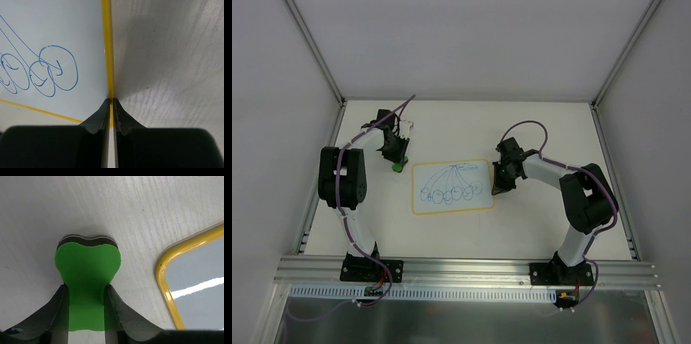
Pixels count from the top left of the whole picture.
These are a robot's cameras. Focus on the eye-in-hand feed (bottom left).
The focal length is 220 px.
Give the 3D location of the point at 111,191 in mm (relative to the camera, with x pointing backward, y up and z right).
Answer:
(-131, 41, 0)

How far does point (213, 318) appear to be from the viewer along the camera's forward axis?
19.1 centimetres

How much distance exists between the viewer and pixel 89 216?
0.136 meters

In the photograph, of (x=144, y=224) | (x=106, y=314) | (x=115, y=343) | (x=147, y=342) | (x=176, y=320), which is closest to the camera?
(x=147, y=342)

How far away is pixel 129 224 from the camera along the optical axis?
14.2cm

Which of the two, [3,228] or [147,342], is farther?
[3,228]

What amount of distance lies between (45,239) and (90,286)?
0.141ft

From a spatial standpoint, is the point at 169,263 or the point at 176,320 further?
the point at 176,320

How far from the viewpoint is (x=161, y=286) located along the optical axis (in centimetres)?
16.6

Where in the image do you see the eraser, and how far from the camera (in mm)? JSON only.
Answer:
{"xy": [87, 266], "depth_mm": 134}

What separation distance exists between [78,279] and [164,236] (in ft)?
0.213

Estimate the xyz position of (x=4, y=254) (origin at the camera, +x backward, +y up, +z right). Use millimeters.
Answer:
(-140, 4, -74)

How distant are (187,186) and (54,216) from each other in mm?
83

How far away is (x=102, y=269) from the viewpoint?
0.136 meters

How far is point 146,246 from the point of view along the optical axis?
0.151 m

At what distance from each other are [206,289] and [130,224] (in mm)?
83

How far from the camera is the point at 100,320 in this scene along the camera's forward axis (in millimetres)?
155

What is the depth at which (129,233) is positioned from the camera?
0.145 metres
